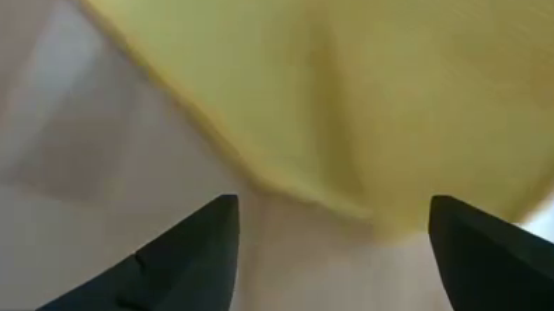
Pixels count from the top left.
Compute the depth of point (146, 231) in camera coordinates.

0.166 m

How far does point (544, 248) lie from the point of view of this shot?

0.076 m

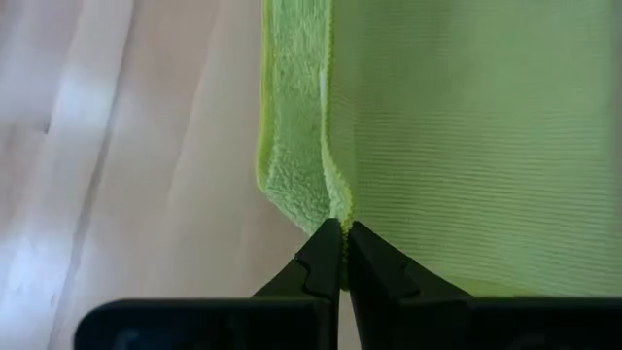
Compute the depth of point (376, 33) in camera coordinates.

0.145 m

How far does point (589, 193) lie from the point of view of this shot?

0.124 m

